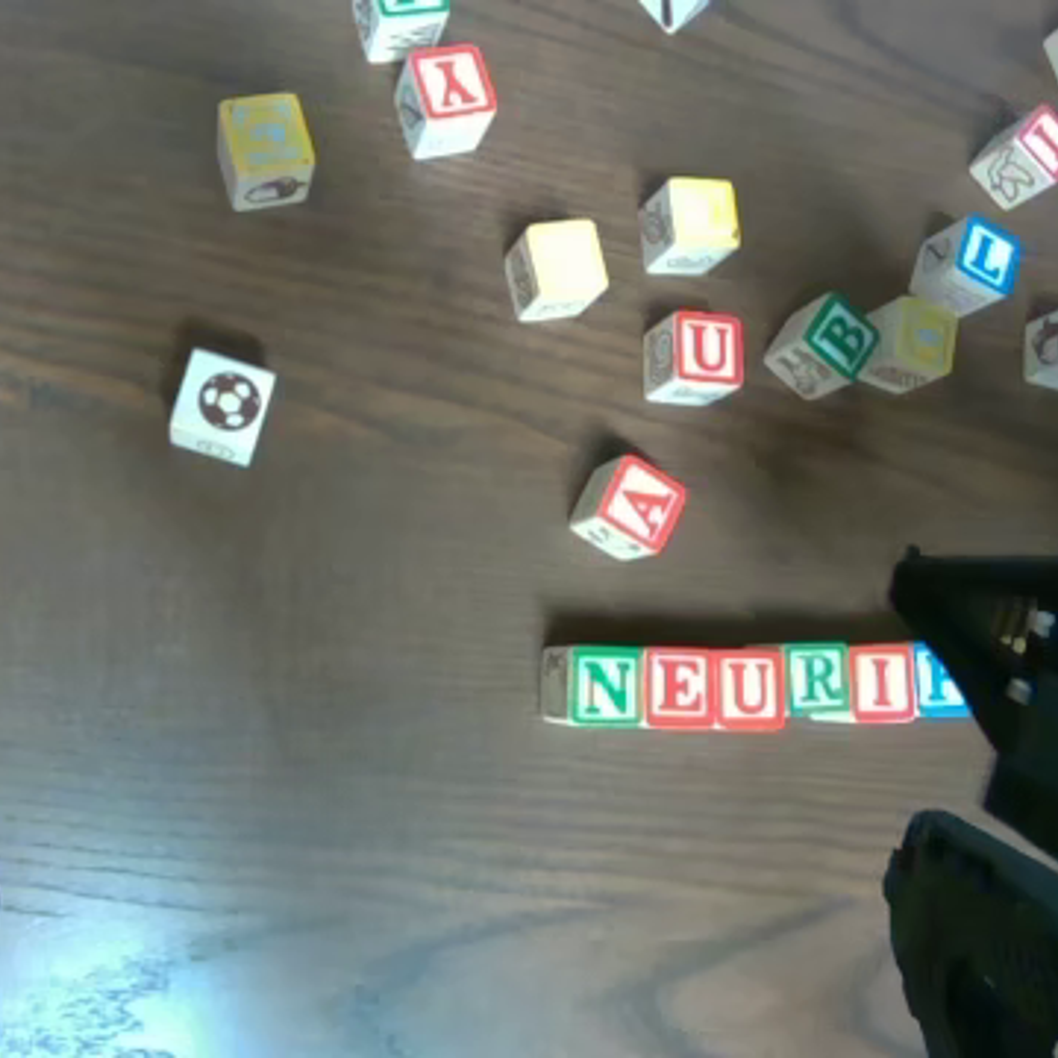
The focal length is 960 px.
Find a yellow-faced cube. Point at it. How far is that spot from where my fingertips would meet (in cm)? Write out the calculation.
Where the fingertips would meet: at (423, 869), depth ≈ 9.5 cm
Yellow-faced cube: at (265, 148), depth ≈ 35.5 cm
Ahead = object depth - fingertip depth = 35.5 - 9.5 = 26.0 cm
Right of the fingertips ≈ -6.2 cm
Down from the fingertips ≈ -17.7 cm
Straight-line distance = √(ahead² + right² + down²) = √(26.0² + (-6.2)² + (-17.7)²) = 32.1 cm
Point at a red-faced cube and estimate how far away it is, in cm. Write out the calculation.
Location: (697, 339)
Edge pixels: (645, 358), (742, 358)
Apparent span = 742 - 645 = 97 px
Actual span ≈ 3.9 cm
Distance = focal length × actual span / apparent span = 960 × 3.9 / 97 = 38.6 cm
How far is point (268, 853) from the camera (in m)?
0.349
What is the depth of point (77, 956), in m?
0.328
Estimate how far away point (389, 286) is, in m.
0.392
